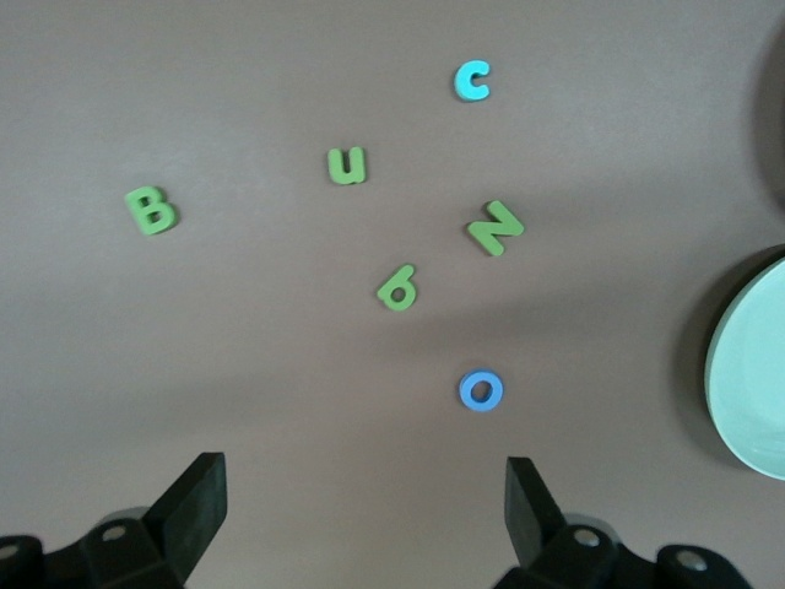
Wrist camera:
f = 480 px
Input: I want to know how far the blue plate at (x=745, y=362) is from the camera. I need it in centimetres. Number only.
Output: 37.5
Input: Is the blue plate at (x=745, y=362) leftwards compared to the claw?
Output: Nope.
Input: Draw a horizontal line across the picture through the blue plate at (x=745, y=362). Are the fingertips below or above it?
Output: Below.
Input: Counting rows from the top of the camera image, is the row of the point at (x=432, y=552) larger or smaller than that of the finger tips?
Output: Larger.
